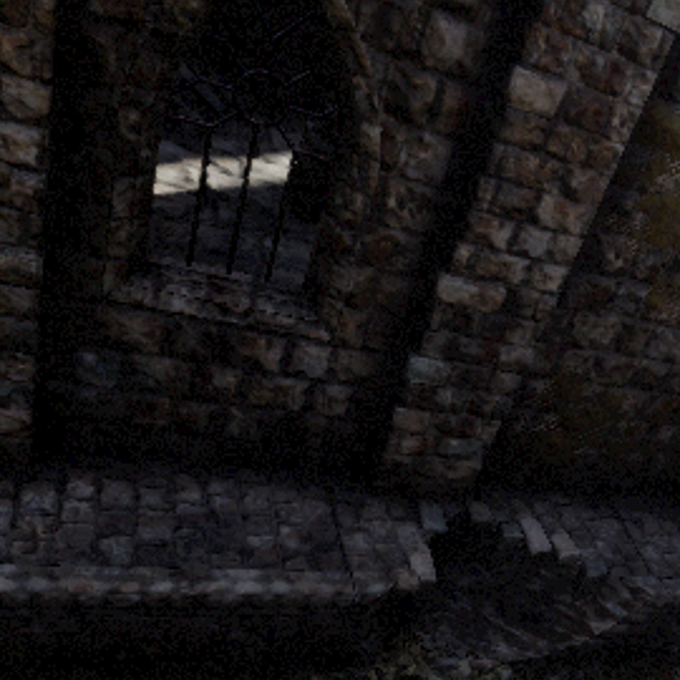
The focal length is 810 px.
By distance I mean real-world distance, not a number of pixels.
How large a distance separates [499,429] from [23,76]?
229 inches

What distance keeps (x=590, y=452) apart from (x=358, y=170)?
4.92 meters

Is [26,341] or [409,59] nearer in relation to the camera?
[409,59]

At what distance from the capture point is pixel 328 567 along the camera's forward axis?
832cm

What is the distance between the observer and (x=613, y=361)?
9.35 meters

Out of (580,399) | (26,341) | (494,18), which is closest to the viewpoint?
(494,18)

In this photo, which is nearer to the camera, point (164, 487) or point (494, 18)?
point (494, 18)

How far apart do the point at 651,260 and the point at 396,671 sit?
17.7 ft

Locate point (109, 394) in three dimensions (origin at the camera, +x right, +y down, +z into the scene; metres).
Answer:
(-2.14, 0.60, 8.62)

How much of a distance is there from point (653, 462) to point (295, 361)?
17.1 ft

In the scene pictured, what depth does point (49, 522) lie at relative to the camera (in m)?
8.09

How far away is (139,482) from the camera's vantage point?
8.81 m

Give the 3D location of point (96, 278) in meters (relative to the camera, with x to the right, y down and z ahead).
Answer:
(-2.02, -0.47, 7.89)

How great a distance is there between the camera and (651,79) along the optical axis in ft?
23.7

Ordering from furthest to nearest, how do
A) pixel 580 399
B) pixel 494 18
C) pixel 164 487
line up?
1. pixel 580 399
2. pixel 164 487
3. pixel 494 18

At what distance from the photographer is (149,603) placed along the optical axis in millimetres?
7538

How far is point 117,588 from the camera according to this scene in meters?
7.45

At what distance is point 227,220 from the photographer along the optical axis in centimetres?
1246

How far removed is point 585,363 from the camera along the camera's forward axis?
9313 millimetres

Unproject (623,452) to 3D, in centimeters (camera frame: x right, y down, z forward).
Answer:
(380, 150, 1023)

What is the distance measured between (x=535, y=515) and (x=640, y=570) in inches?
60.1

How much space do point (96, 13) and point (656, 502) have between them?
8670 millimetres

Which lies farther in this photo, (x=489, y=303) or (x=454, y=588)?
(x=454, y=588)
